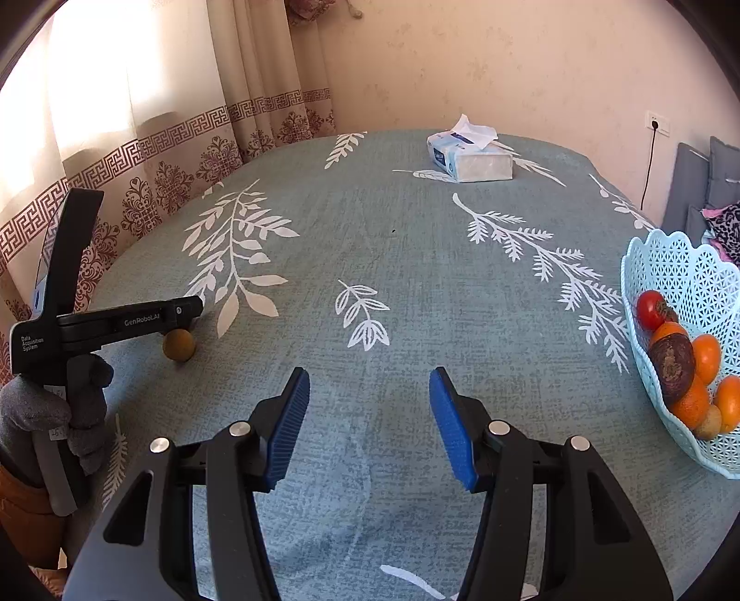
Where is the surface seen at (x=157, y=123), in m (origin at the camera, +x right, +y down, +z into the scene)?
(-0.450, -0.388, 0.395)

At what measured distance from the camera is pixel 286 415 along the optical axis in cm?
8.5

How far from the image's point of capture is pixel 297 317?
0.688 ft

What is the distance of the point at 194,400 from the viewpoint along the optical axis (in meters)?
0.16

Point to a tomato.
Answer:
(650,309)

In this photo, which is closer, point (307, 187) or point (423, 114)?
point (307, 187)

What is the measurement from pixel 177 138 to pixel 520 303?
71.5 cm

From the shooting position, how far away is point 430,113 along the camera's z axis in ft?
3.08

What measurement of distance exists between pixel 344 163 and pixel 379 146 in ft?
0.28

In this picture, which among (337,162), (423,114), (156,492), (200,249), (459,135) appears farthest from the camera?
(423,114)

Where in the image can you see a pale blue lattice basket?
(671, 259)

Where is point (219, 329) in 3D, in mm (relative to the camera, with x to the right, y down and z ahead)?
(-120, 22, 209)

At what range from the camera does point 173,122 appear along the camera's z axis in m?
0.43

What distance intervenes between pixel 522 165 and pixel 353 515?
1.662 ft

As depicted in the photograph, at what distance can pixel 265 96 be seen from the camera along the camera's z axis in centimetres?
66.2

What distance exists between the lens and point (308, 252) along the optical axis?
0.27 m

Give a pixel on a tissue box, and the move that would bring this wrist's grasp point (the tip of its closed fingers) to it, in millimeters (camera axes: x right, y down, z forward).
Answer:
[470, 160], offset (136, -225, 195)

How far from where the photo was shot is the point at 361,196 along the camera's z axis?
0.34 meters

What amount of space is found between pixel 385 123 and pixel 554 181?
907 mm

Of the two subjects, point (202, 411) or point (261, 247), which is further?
point (261, 247)
